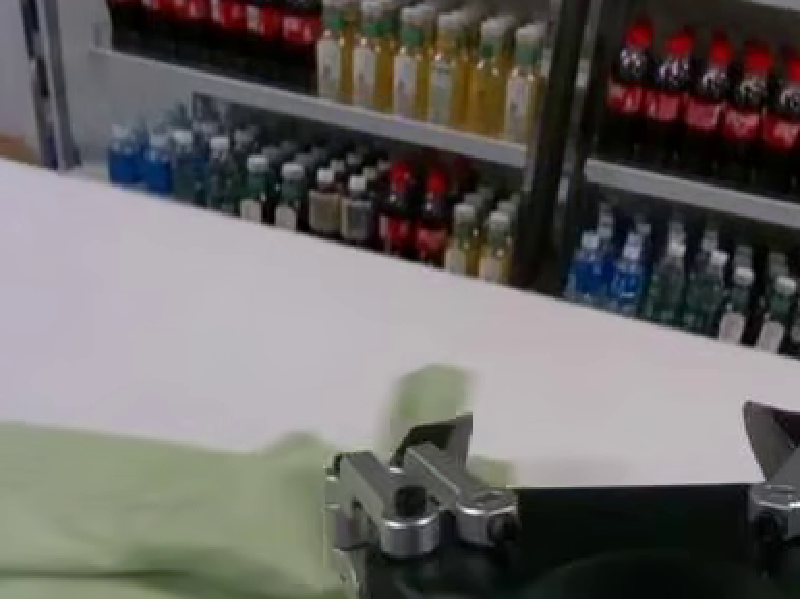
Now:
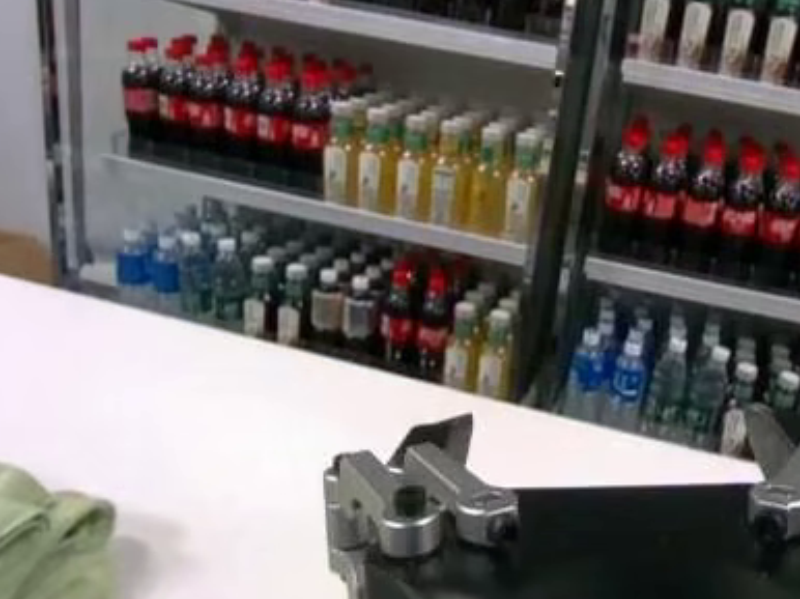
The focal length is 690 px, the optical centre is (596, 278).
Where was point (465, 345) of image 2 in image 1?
[464, 247]
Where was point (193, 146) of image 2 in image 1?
[180, 38]
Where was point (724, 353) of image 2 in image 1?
[722, 258]
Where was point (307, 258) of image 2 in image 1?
[303, 157]
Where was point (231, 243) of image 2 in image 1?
[224, 142]
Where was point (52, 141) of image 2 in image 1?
[31, 31]
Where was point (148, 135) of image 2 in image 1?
[131, 26]
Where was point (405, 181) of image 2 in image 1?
[401, 78]
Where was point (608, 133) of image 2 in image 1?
[610, 31]
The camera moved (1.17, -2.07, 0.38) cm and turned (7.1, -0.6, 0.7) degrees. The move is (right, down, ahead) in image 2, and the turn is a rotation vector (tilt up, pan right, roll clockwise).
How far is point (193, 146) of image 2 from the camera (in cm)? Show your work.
Same point in image 1: (180, 38)
Lens distortion: small
With the camera's turn undone = (180, 38) rotated by (-7.1, 0.6, -0.7) degrees = (201, 136)
Shift in y = 136 - 146 = -10 px
Pixels from centre = 136 - 278 = -142 px
Depth = (focal length × move down - pixels from centre × move ahead) / shift = (690 × (-2.07) - (-142) × 0.38) / (-10) = (-1428.3 - (-53.96)) / (-10) = -1374.34 / (-10) = 137.4 cm
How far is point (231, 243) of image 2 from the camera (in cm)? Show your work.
Same point in image 1: (224, 142)
Lens distortion: small
With the camera's turn undone = (224, 142) rotated by (-7.1, 0.6, -0.7) degrees = (238, 234)
Shift in y = 234 - 243 = -9 px, too small to triangulate
Depth ≈ 139.4 cm
